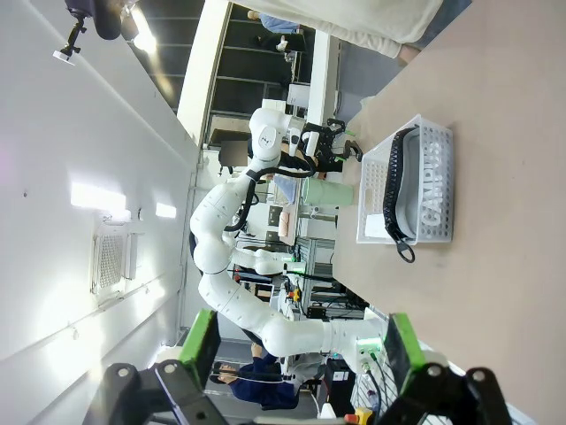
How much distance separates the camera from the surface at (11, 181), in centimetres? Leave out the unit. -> 209
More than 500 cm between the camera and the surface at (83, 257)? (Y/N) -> N
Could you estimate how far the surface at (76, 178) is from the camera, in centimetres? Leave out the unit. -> 311
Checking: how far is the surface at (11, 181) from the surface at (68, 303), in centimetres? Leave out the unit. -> 146
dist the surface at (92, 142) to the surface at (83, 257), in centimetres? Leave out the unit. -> 137
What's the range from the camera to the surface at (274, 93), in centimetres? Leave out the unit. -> 577
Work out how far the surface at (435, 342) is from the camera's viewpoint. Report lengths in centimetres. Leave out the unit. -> 59
